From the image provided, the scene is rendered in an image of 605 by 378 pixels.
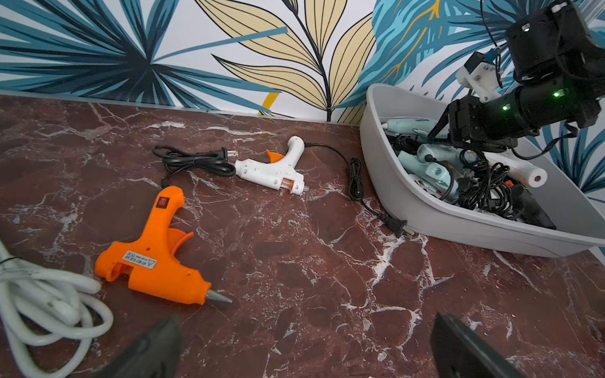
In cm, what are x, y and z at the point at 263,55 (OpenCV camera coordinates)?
(-6.8, -21.9, 45.4)

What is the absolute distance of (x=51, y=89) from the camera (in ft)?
1.295

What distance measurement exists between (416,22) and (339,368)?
1.822 feet

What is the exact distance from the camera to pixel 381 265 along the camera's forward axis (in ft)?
1.226

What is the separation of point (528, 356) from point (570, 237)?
18.4 centimetres

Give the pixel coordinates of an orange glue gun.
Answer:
[158,259]

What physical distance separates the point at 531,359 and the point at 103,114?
66.7 centimetres

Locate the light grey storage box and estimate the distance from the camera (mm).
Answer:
(461, 222), 381 mm

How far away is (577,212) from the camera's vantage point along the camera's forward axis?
52.9 centimetres

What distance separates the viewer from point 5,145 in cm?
30.9

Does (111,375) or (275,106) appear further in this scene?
(275,106)

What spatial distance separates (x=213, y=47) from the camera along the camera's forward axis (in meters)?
0.420

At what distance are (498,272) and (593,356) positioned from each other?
0.492 ft

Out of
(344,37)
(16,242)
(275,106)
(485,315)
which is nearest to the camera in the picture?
(16,242)

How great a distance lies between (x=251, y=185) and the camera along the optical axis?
1.271 ft

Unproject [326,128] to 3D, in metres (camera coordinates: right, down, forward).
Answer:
(0.050, -0.119, 0.548)

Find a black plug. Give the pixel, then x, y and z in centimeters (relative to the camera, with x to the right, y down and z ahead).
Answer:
(399, 225), at (15.0, 5.1, 40.9)

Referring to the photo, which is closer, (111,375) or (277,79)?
(111,375)

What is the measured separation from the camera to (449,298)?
37.6 centimetres

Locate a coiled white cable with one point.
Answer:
(10, 289)

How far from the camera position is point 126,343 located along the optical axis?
235 mm
